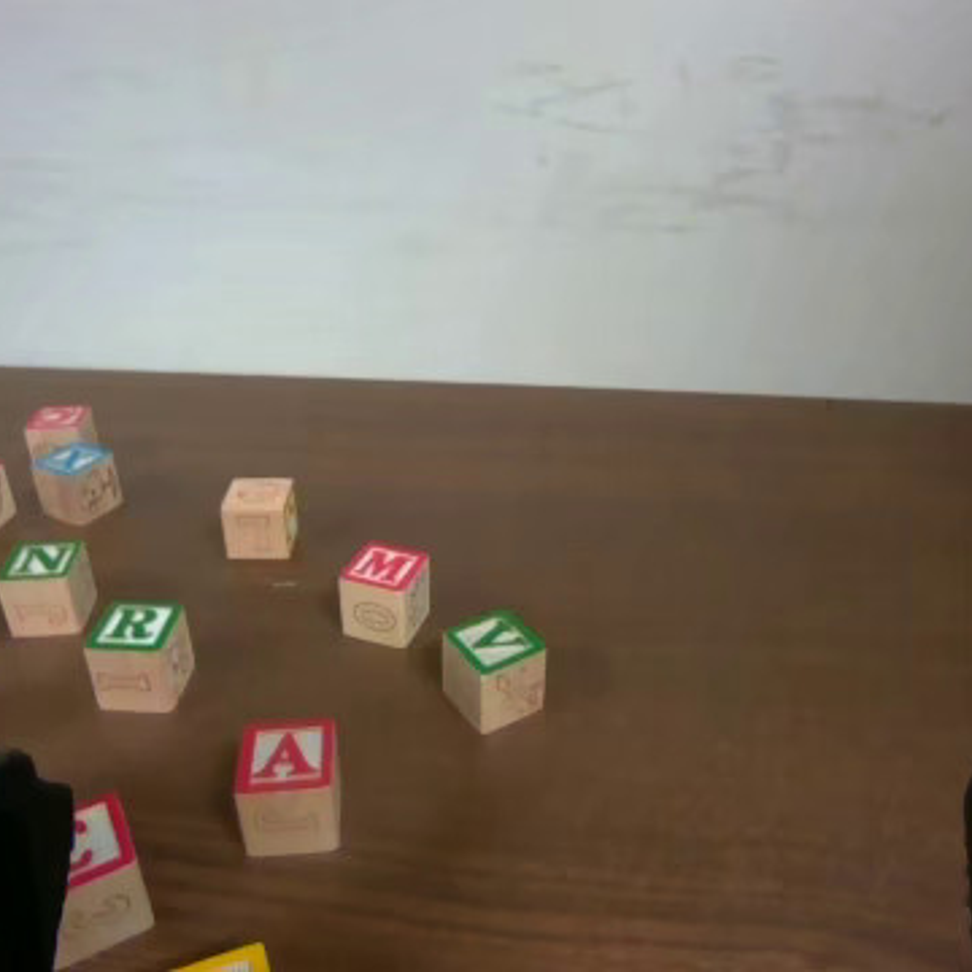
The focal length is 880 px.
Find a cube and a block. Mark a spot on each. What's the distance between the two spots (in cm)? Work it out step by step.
Cube: pixel (495, 652), depth ≈ 32.8 cm
Block: pixel (284, 770), depth ≈ 27.8 cm
Offset in the image plane ≈ 7.4 cm
Depth offset = 32.8 - 27.8 = 5.0 cm
Straight-line distance = √(offset in the image plane² + depth offset²) = √(7.4² + 5.0²) = 8.9 cm
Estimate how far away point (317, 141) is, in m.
0.555
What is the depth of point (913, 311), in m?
0.574
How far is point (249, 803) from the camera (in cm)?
27.4
